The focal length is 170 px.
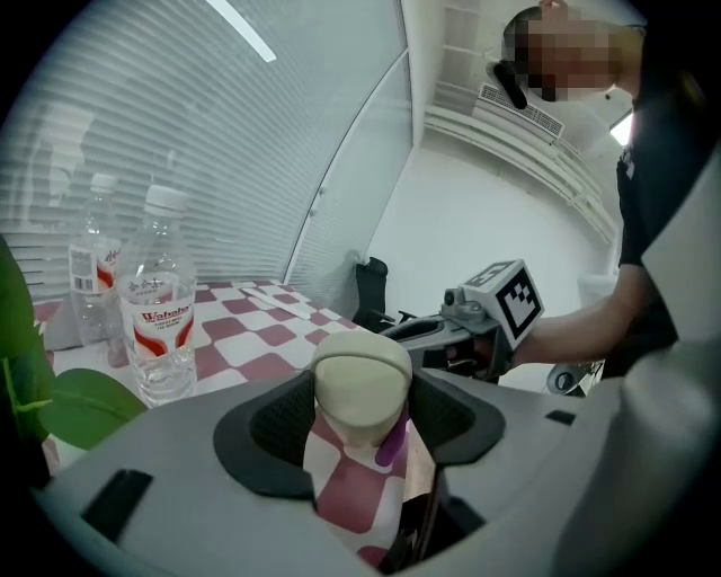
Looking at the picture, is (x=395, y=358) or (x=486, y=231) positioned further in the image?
(x=486, y=231)

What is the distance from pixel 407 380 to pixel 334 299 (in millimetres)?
1449

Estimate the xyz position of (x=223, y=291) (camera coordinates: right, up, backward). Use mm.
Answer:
(-397, -15, -406)

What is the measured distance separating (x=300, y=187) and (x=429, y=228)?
4.954 feet

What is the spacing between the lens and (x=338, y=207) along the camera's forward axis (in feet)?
2.966

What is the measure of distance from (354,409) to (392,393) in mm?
21

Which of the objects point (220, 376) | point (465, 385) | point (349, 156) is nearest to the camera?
point (465, 385)

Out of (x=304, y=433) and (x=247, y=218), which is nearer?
(x=304, y=433)

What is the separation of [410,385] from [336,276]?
1262 millimetres

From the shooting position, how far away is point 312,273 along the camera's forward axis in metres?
0.961

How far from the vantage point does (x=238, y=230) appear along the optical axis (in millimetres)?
446

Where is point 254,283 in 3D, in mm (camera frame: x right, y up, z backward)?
(-387, 9, -545)

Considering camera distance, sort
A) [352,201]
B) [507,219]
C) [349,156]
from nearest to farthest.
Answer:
1. [349,156]
2. [352,201]
3. [507,219]

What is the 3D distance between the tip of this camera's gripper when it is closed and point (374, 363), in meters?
0.039

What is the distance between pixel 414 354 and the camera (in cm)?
14.7

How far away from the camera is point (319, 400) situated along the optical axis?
8.1 centimetres

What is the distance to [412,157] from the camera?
65.61 inches

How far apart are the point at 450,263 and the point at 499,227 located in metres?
0.784

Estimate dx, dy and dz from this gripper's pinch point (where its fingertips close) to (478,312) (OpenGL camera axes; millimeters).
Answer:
(105, 27, -37)

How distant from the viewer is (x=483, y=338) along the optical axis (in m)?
0.140

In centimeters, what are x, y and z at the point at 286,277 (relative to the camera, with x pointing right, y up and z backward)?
(-35.1, 3.8, -74.5)

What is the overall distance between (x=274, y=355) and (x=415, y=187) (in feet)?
6.596

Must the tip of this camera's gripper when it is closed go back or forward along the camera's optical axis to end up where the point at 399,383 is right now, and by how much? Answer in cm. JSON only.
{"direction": "back", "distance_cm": 3.3}

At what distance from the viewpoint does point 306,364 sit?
306 millimetres

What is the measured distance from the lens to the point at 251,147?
1.133ft

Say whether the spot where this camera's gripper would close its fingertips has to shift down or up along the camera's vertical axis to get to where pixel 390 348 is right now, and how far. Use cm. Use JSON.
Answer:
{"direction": "up", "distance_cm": 2.2}
